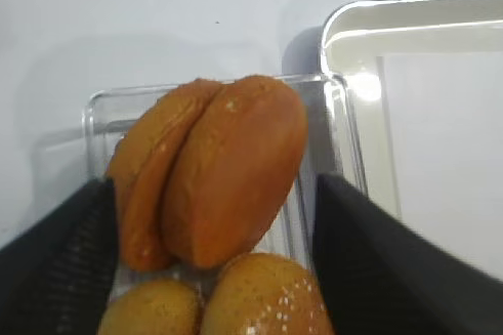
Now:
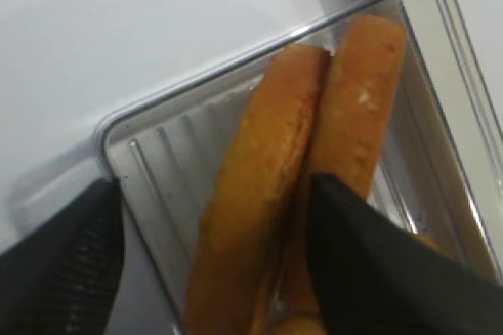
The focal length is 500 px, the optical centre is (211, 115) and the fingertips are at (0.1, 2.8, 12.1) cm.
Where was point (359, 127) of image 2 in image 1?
[220, 119]
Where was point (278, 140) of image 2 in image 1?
[172, 110]
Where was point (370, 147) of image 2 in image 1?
[222, 130]
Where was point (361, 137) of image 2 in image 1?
[218, 124]
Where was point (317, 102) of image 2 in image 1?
[206, 105]
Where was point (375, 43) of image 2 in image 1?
[253, 83]
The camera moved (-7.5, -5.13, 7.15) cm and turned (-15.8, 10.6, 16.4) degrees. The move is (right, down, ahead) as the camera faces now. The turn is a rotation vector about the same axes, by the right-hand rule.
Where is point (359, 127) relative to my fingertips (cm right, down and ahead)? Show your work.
Match in image 1: (220, 119)
Lens distortion: small
With the camera's turn undone = (220, 119) rotated by (15.8, -10.6, -16.4) degrees = (106, -11)
Disparity in x = 106 − 359 = -253 px
Pixels from centre = 106 − 211 = -105 px
Depth = (focal length × move right − pixels from centre × move ahead) ÷ disparity = (500 × (-7.5) − (-105) × 7.15) ÷ (-253) = (-3750 − (-750.75)) ÷ (-253) = -2999.25 ÷ (-253) = 11.9 cm
Right of the camera = (x − centre x) × depth ÷ focal length = (359 − 211) × 11.9 ÷ 500 = 3.5 cm
Down from the camera = (y − centre y) × depth ÷ focal length = (127 − 115) × 11.9 ÷ 500 = 0.3 cm
Offset = (right, down, depth) − fingertips = (3.5, 0.3, 11.9) − (0.1, 2.8, 12.1) = (3.4, -2.5, -0.2) cm
Between the fingers? no
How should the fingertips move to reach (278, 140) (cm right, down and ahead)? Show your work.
Match in image 1: (172, 110)
Lens distortion: small
With the camera's turn undone = (172, 110) rotated by (15.8, -10.6, -16.4) degrees = (53, -7)
Disparity in x = 53 − 278 = -225 px
Pixels from centre = 53 − 211 = -158 px
Depth = (focal length × move right − pixels from centre × move ahead) ÷ disparity = (500 × (-7.5) − (-158) × 7.15) ÷ (-225) = (-3750 − (-1129.7)) ÷ (-225) = -2620.3 ÷ (-225) = 11.6 cm
Right of the camera = (x − centre x) × depth ÷ focal length = (278 − 211) × 11.6 ÷ 500 = 1.6 cm
Down from the camera = (y − centre y) × depth ÷ focal length = (140 − 115) × 11.6 ÷ 500 = 0.6 cm
Offset = (right, down, depth) − fingertips = (1.6, 0.6, 11.6) − (0.1, 2.8, 12.1) = (1.5, -2.2, -0.5) cm
Between the fingers? no
